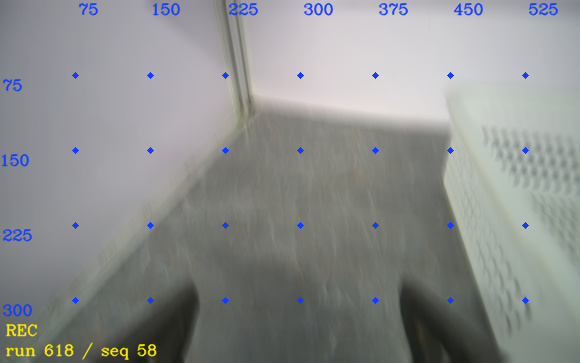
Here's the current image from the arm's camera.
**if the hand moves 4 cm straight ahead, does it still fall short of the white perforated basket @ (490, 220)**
Yep

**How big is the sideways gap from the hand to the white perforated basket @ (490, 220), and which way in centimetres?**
right by 14.7

